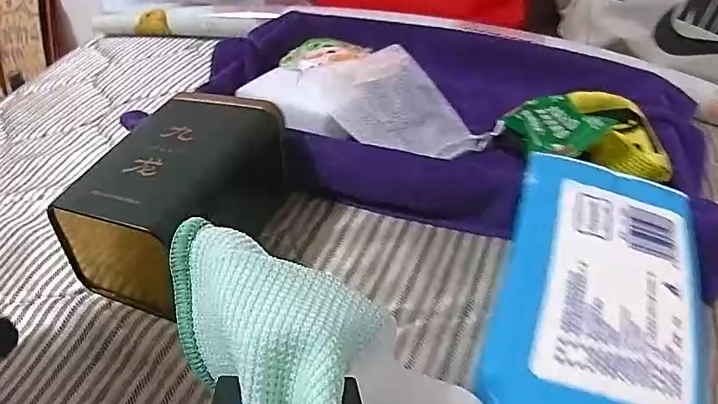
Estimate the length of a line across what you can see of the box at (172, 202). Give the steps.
Physical size ≈ 14.5 cm
Opposite edges: (86, 286), (273, 106)
Size in the image = √((273 − 86)² + (286 − 106)²) = 260 px
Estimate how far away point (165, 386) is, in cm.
24.2
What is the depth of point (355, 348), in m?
0.134
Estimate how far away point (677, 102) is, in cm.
32.8
